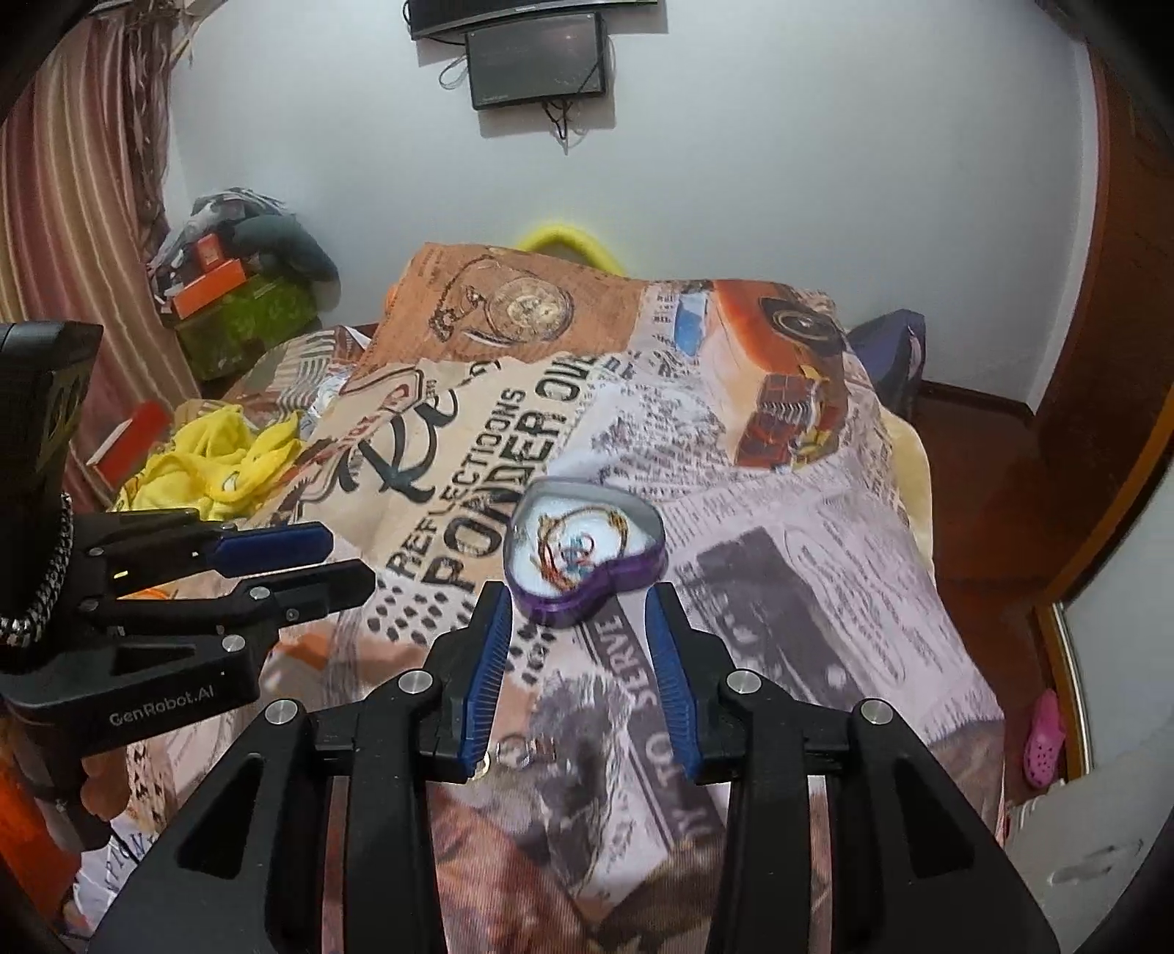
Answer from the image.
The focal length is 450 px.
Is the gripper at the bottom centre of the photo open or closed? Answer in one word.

Open

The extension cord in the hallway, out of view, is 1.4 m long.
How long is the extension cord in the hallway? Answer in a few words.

1.4 m long

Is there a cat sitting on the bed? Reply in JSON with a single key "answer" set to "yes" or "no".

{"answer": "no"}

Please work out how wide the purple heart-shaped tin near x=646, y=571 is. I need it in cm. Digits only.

10.0

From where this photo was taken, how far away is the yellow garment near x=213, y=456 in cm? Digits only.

53.7

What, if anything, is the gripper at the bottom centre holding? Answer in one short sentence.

The gripper isn't holding anything.

